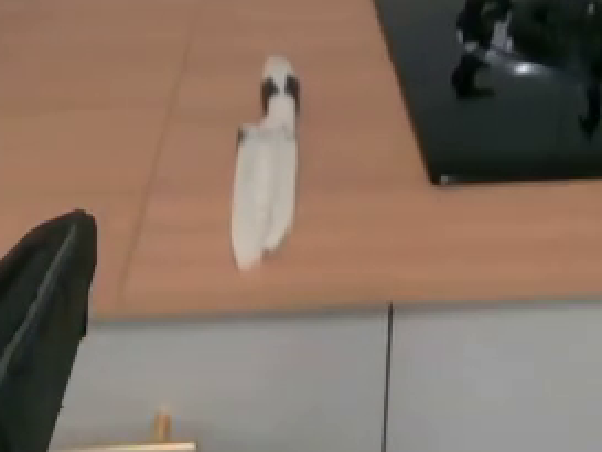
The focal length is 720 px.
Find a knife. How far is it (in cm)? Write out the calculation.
Position in the image: (263, 184)
Endpoints: (238, 161), (297, 165)
Span in the image = sqrt((297 - 238)**2 + (165 - 161)**2) = 59 px
True span ~ 4.1 cm
Distance from the camera = focal length * true span / span in the image = 720 * 4.1 / 59 = 50.0 cm
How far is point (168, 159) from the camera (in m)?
0.511
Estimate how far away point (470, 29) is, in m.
0.664
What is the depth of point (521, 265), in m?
0.414
